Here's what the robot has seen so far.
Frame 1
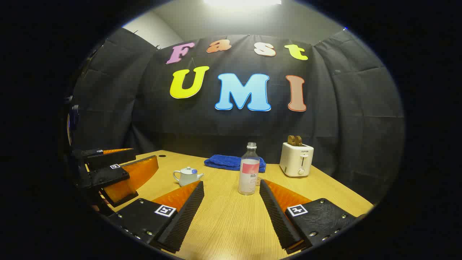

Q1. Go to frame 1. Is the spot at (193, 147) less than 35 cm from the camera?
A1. no

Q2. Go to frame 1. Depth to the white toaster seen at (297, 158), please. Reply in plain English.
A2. Close to 42.8 cm.

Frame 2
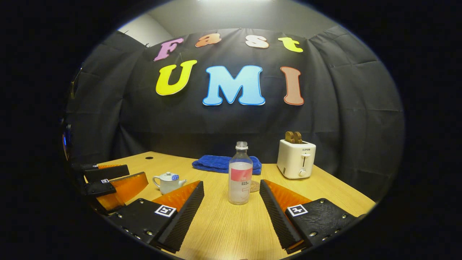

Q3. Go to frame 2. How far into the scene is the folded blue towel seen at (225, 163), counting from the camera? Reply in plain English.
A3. 52.0 cm from the camera.

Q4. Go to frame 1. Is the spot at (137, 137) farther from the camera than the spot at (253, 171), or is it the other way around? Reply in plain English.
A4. The spot at (137, 137) is the more distant one.

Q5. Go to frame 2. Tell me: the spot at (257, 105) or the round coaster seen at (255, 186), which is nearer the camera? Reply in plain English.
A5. The round coaster seen at (255, 186), it seems.

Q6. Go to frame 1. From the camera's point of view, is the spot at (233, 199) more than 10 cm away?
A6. yes

